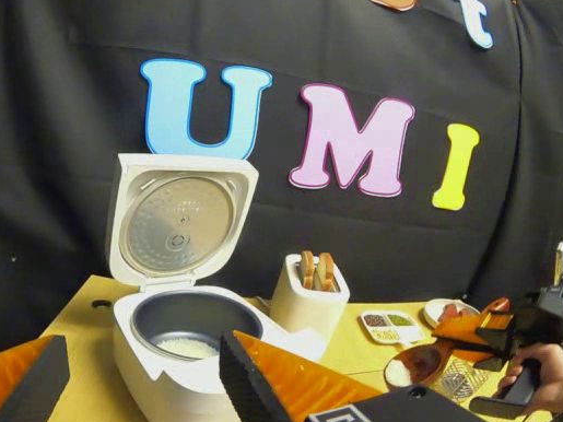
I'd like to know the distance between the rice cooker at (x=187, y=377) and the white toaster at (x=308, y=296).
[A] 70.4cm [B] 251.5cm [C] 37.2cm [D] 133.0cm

C

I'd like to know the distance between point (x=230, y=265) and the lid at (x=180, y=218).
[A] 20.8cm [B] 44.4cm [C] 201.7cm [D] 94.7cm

B

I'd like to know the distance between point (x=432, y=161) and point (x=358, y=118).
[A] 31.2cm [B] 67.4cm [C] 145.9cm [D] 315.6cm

A

